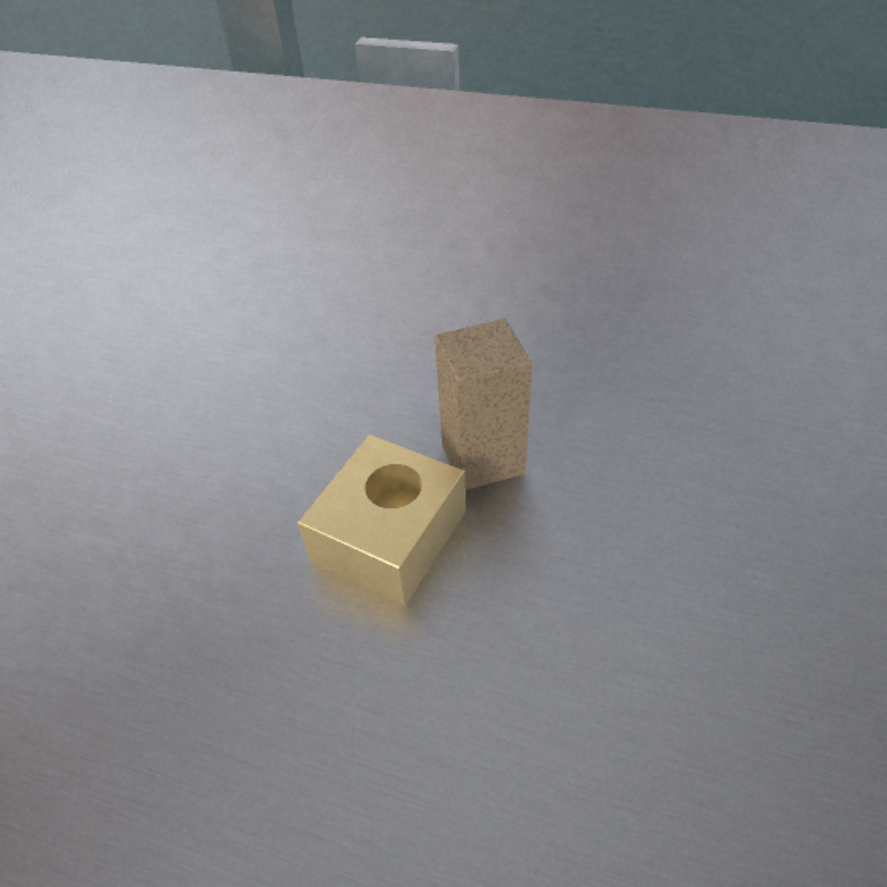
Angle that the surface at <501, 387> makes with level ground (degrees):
90
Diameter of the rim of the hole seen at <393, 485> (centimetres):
3
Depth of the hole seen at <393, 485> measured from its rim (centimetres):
2
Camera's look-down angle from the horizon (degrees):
48
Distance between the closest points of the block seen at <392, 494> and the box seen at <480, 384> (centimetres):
1
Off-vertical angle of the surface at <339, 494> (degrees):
90
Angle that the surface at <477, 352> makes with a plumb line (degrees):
90
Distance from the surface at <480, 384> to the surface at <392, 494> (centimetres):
8
